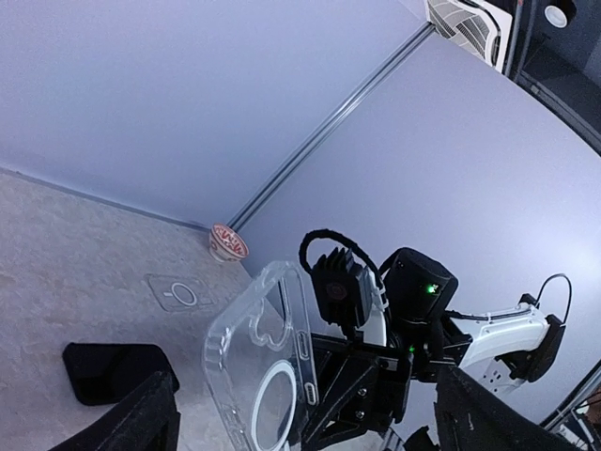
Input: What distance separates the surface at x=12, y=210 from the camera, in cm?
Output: Estimated at 35 cm.
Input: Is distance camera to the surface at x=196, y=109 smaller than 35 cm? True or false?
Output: false
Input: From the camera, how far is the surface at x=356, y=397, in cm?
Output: 21 cm or so.
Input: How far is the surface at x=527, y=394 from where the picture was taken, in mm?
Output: Estimated at 614 mm.
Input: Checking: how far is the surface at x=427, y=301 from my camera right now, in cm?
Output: It's roughly 29 cm from the lens.
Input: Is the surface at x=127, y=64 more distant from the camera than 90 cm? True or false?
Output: false
